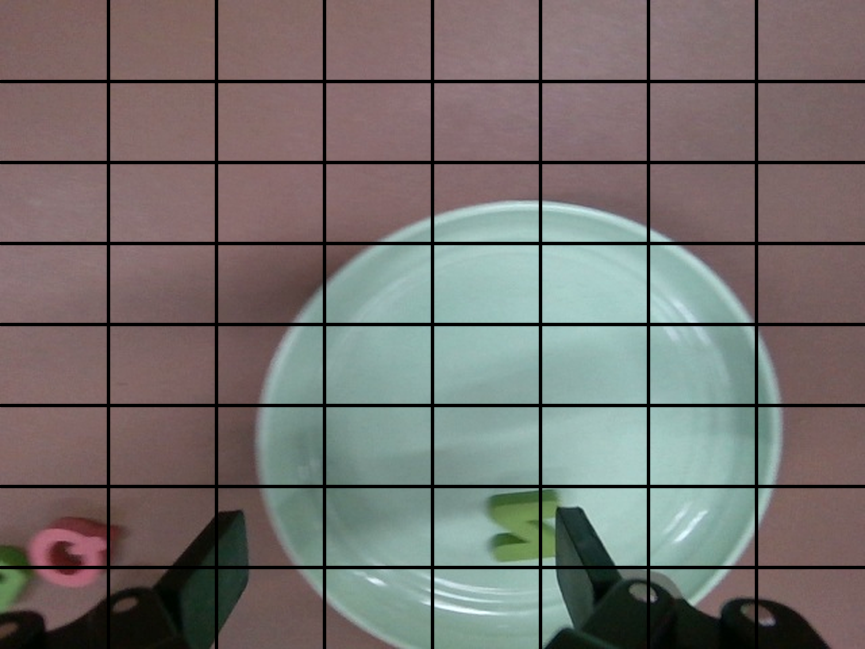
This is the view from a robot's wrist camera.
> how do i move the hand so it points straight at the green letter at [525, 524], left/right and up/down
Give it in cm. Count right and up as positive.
(+5, -3)
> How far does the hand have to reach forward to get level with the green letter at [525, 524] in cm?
6
